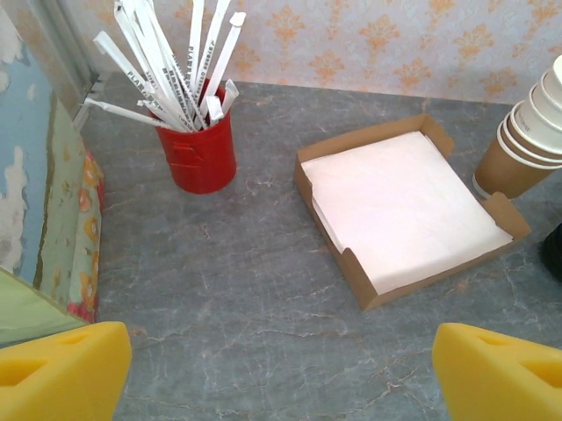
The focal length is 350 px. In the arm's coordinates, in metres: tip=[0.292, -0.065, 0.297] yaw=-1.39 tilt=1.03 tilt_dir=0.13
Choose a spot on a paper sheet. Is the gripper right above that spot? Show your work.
Paper sheet: at (391, 202)
Where the gripper would land: (261, 409)
Gap right in the picture: about 0.156 m
Gap up in the picture: about 0.227 m
Picture right, in the arm's axes = (cos(yaw), sin(yaw)) = (cos(-1.39), sin(-1.39)) = (0.180, -0.984)
Picture up, in the arm's axes = (-sin(yaw), cos(yaw)) = (0.984, 0.180)
Move = gap right * picture right + gap up * picture up = 0.156 * (0.180, -0.984) + 0.227 * (0.984, 0.180) = (0.251, -0.113) m
Goal = tip + move = (0.292, -0.065) + (0.251, -0.113) = (0.543, -0.178) m
Distance to move = sqrt(0.251^2 + (-0.113)^2) = 0.275 m
Lined up (within 0.02 m)? 0.275 >= 0.02, so no
